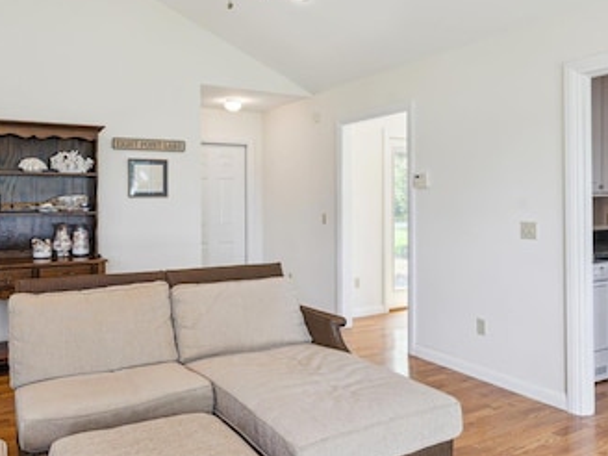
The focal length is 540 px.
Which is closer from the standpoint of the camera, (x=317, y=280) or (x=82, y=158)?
(x=82, y=158)

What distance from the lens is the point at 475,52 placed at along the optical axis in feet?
12.5

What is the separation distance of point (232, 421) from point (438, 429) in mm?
821

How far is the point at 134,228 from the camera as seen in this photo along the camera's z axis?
4722 millimetres

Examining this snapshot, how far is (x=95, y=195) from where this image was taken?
14.6ft

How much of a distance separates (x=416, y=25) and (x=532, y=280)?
188cm

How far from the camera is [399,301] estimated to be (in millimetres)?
6335

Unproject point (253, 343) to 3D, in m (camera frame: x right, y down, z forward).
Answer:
(-0.28, 0.61, 2.90)

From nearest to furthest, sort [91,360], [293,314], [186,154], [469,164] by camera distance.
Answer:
1. [91,360]
2. [293,314]
3. [469,164]
4. [186,154]

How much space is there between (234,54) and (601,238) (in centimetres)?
375

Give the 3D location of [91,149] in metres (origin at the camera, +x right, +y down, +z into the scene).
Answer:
(-1.80, -0.67, 4.46)

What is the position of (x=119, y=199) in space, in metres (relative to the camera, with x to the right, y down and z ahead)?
(-1.62, -0.26, 4.64)

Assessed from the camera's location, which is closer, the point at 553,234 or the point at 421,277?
the point at 553,234

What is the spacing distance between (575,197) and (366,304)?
10.1 ft

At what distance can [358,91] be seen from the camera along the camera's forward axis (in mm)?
4901

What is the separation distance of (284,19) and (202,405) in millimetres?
3095

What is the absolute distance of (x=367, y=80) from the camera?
15.7ft

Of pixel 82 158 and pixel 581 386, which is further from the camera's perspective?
pixel 82 158

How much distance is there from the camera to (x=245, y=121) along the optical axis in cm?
635

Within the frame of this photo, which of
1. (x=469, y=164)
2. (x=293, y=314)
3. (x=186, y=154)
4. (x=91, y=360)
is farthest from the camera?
(x=186, y=154)

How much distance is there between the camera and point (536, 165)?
3.49m

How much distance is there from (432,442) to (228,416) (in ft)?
2.70

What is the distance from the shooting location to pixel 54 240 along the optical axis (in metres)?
4.32
